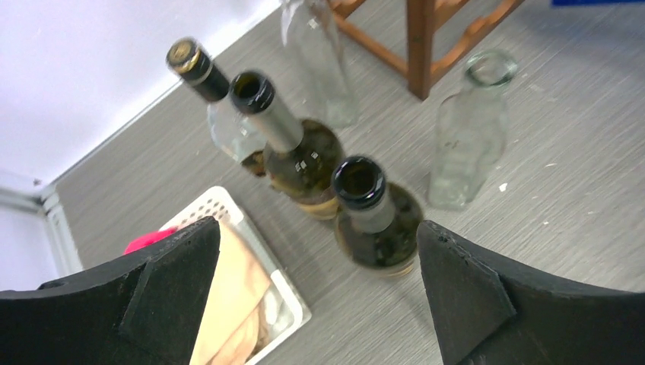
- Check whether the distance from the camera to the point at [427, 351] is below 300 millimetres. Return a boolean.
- False
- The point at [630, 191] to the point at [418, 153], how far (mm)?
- 246 millimetres.
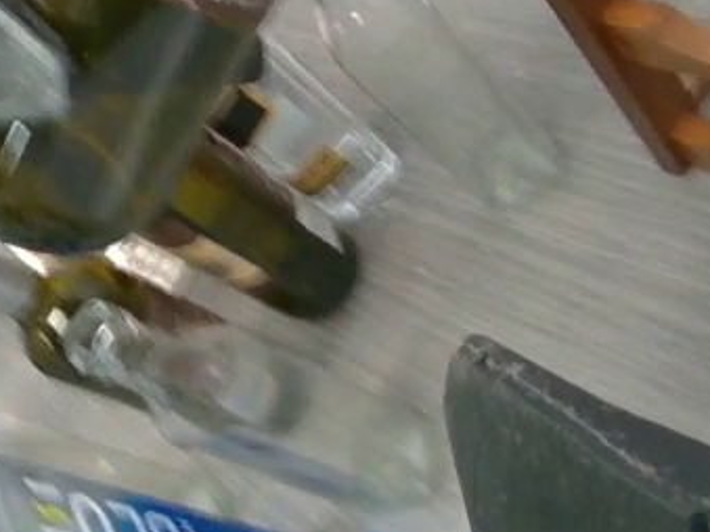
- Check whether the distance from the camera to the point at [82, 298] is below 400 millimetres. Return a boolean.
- False
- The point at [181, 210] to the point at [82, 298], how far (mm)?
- 73 millimetres.
